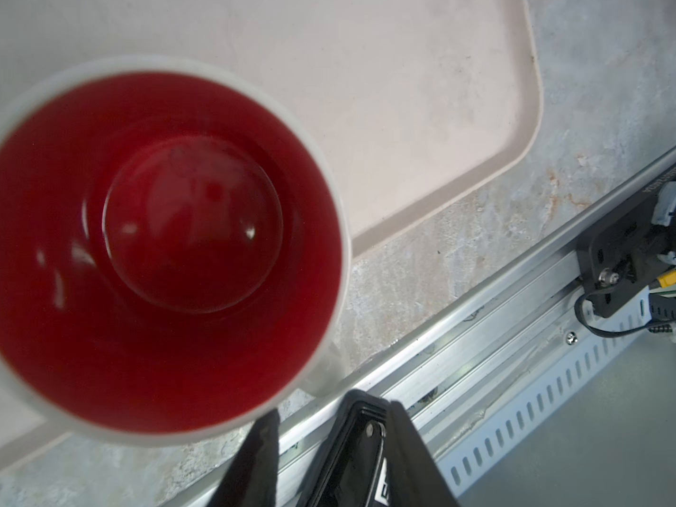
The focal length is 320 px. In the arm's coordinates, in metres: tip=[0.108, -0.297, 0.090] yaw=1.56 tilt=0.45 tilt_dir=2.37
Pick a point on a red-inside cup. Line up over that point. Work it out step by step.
Red-inside cup: pixel (149, 239)
Where the gripper would land: (275, 320)
Gap right in the image ≈ -0.054 m
Gap up in the image ≈ 0.045 m
Image right, in the arm's axes = (cos(yaw), sin(yaw)) = (cos(1.56), sin(1.56)) = (0.011, 1.000)
Image up, in the arm's axes = (-sin(yaw), cos(yaw)) = (-1.000, 0.011)
Move = gap right * image right + gap up * image up = -0.054 * (0.011, 1.000) + 0.045 * (-1.000, 0.011) = (-0.046, -0.054) m
Goal = tip + move = (0.108, -0.297) + (-0.046, -0.054) = (0.062, -0.351) m
Length of the move = sqrt((-0.046)^2 + (-0.054)^2) = 0.071 m
Lined up already (within 0.02 m)? 0.071 >= 0.02, so no
